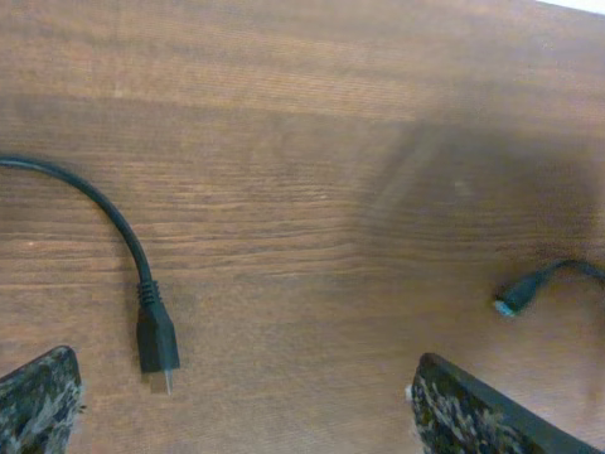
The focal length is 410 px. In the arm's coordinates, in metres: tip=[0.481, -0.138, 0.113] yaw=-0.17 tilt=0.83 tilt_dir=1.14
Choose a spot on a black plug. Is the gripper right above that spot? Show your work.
Black plug: pixel (159, 360)
Spot straight below the gripper: (186, 371)
Offset right in the picture ≈ -0.014 m
Offset up in the picture ≈ 0.006 m
Picture right, in the arm's axes = (cos(yaw), sin(yaw)) = (cos(-0.17), sin(-0.17)) = (0.986, -0.169)
Picture up, in the arm's axes = (-sin(yaw), cos(yaw)) = (0.169, 0.986)
Move = offset right * picture right + offset up * picture up = -0.014 * (0.986, -0.169) + 0.006 * (0.169, 0.986) = (-0.013, 0.008) m
New position = tip + move = (0.481, -0.138) + (-0.013, 0.008) = (0.468, -0.130) m
Distance to move = sqrt((-0.013)^2 + 0.008^2) = 0.015 m
Lined up (within 0.02 m)? 0.015 < 0.02, so yes
